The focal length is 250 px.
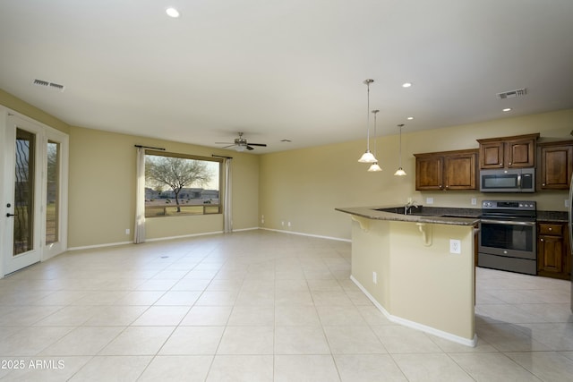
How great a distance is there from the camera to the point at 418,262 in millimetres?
2475

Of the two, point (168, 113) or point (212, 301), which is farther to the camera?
point (168, 113)

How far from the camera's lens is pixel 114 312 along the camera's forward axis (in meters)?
2.77

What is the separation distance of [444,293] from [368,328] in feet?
2.59

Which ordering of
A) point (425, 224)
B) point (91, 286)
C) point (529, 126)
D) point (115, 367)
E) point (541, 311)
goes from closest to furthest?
point (115, 367) < point (425, 224) < point (541, 311) < point (91, 286) < point (529, 126)

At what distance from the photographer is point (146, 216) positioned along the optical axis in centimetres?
677

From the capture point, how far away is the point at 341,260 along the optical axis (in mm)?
4895

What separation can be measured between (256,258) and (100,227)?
3.95 metres

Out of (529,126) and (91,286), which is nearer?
(91,286)

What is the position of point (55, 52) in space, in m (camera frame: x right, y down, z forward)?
(-2.45, -1.47, 2.64)

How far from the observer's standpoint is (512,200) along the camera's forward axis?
15.0 ft

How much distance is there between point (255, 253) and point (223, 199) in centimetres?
327

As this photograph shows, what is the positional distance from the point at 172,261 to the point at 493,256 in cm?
587

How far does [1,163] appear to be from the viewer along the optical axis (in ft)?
12.2

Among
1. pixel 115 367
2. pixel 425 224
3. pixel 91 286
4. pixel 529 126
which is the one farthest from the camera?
pixel 529 126

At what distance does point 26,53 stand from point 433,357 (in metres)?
4.92

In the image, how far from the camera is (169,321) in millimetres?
2590

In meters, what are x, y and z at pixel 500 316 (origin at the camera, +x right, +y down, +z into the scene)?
(2.34, 1.37, 2.73)

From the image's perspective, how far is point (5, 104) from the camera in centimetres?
374

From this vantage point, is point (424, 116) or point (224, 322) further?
point (424, 116)

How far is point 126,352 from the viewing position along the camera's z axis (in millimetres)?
2080

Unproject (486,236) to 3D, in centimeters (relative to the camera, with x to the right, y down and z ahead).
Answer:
(360, 82, 448)

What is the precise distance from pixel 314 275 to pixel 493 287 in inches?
100
